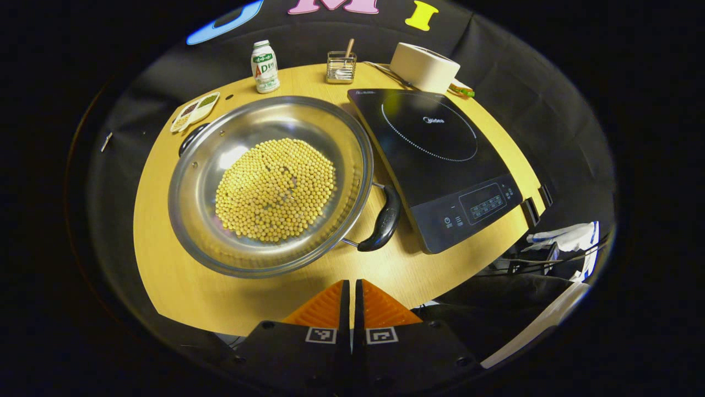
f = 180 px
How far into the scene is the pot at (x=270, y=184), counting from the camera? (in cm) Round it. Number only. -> 23
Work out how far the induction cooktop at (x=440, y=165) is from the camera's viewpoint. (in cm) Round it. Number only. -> 23
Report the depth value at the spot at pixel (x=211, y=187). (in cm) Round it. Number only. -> 21
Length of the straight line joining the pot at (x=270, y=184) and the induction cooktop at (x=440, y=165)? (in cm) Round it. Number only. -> 25
